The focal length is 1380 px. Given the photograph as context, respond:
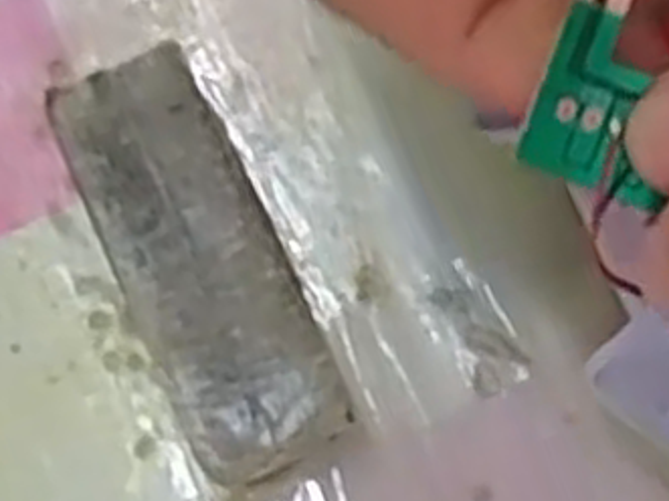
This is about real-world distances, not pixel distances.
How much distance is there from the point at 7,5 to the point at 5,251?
45mm

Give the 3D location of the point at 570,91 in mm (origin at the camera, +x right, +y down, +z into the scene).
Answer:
(27, -18, 157)

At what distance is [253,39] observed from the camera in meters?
0.242

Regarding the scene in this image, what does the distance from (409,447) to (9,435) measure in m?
0.063

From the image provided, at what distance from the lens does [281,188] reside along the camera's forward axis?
9.21 inches

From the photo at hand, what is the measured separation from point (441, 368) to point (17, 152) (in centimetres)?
8.1

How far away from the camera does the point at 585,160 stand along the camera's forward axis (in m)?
0.158

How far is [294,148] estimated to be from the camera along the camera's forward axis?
236 mm

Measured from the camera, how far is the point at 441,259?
0.744 feet

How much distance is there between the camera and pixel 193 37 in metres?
0.244

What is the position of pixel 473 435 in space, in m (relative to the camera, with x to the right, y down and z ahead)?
(0.022, 0.029, 0.218)

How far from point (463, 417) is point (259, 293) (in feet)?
0.123

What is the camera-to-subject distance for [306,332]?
21.1cm

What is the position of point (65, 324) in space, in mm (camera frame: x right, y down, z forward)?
(-43, 12, 232)

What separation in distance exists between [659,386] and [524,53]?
6.4 cm

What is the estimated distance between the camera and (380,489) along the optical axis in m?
0.217

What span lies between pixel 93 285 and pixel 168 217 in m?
0.023

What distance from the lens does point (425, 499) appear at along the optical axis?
0.216m
